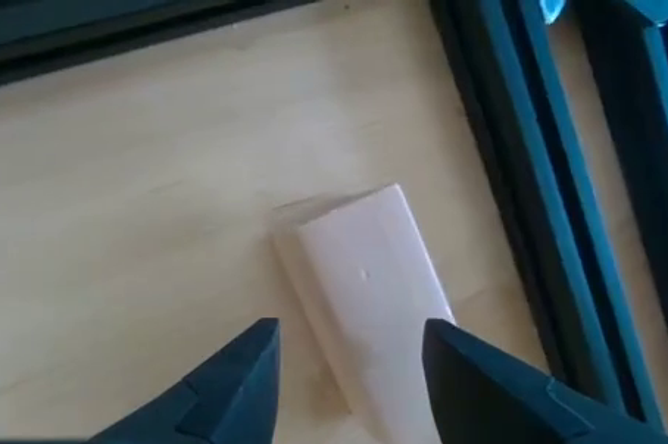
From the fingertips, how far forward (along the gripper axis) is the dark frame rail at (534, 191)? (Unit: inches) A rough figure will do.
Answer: 2 in.
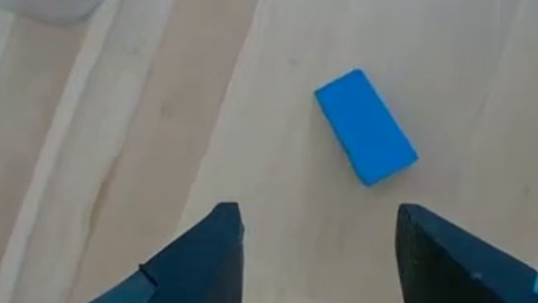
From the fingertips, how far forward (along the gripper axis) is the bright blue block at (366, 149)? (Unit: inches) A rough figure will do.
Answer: 7 in.
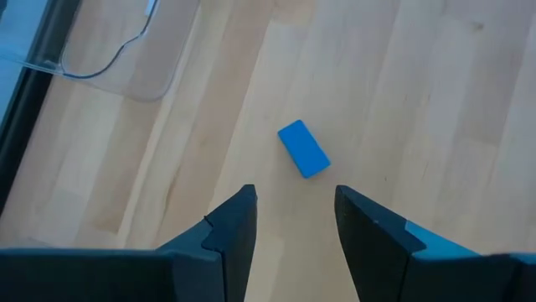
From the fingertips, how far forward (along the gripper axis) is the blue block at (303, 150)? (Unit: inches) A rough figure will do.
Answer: 7 in.
